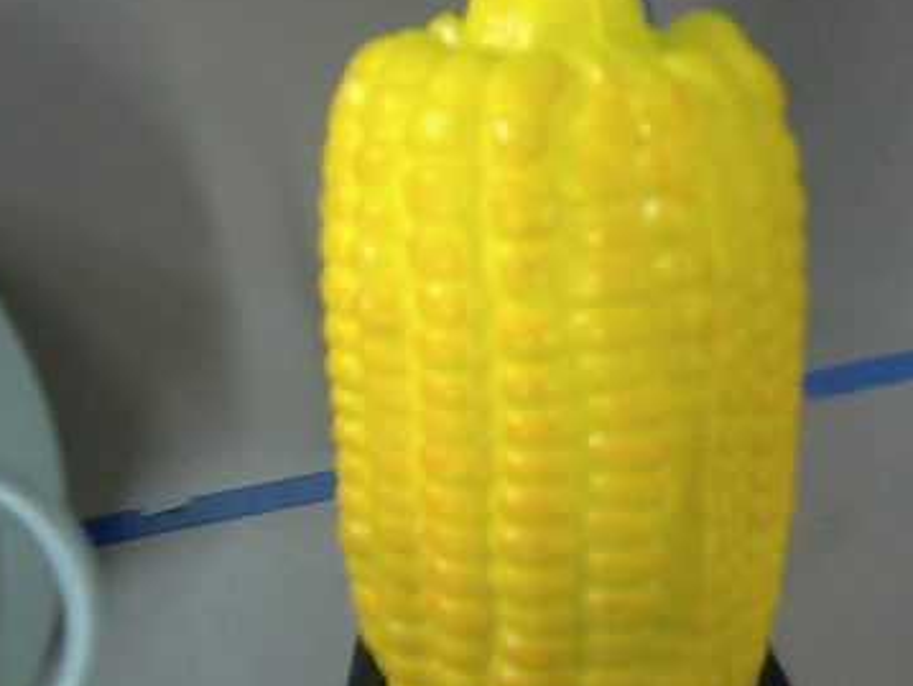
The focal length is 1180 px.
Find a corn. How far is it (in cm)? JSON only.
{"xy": [564, 291], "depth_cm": 10.9}
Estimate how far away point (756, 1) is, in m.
0.375
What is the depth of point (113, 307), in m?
0.375
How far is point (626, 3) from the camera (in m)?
0.117
